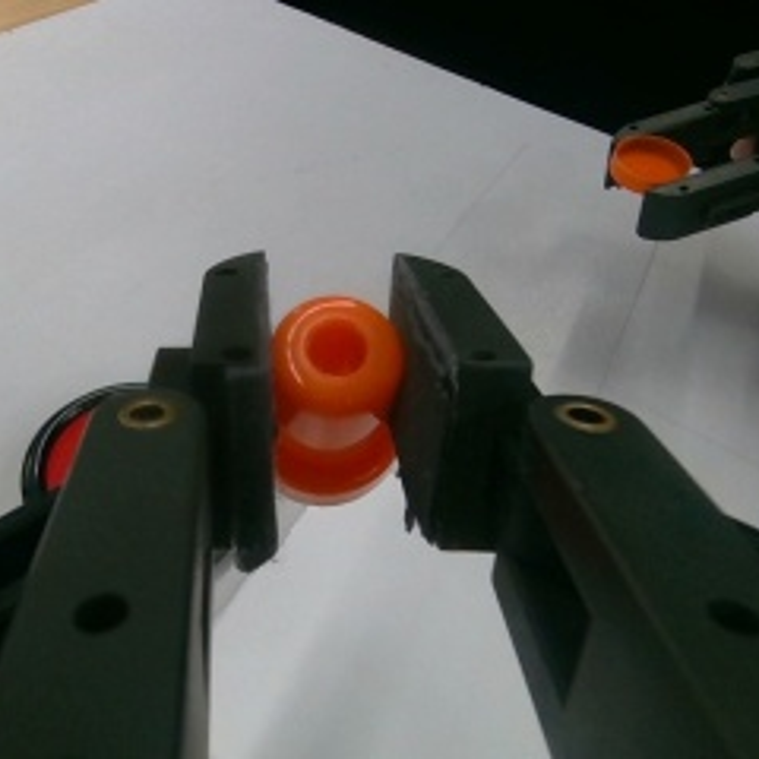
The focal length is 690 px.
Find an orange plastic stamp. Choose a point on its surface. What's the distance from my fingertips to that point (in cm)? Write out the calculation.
Where the fingertips would meet: pixel (311, 350), depth ≈ 10.8 cm
Orange plastic stamp: pixel (333, 339), depth ≈ 10.0 cm
Forward = object depth − fingertip depth = 10.0 − 10.8 = -0.8 cm
Right of the fingertips ≈ 0.3 cm
Down from the fingertips ≈ -0.1 cm
Distance = √(forward² + right² + down²) = √((-0.8)² + 0.3² + (-0.1)²) = 0.9 cm
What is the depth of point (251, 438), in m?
0.079
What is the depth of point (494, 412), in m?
0.080
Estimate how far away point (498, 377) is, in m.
0.079
